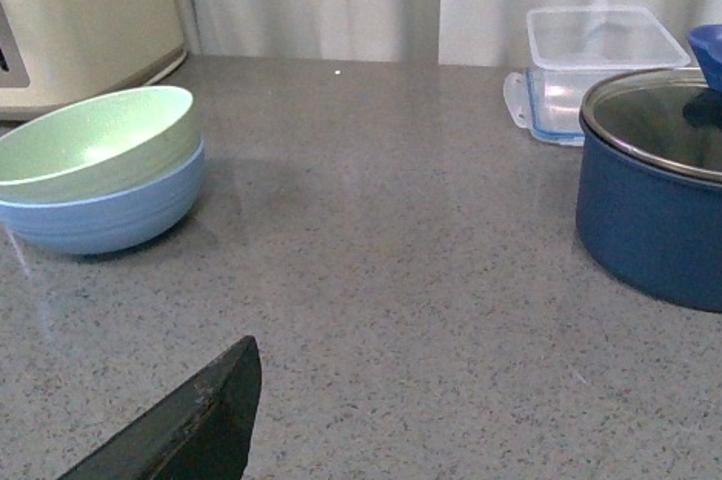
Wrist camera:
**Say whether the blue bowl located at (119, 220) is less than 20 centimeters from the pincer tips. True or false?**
false

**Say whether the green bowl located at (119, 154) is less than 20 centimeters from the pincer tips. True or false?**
false

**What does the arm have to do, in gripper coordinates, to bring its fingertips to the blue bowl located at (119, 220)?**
19.9 centimeters left, 10.8 centimeters down, 22.6 centimeters forward

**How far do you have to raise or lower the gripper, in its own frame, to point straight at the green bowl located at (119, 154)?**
6.7 centimeters down

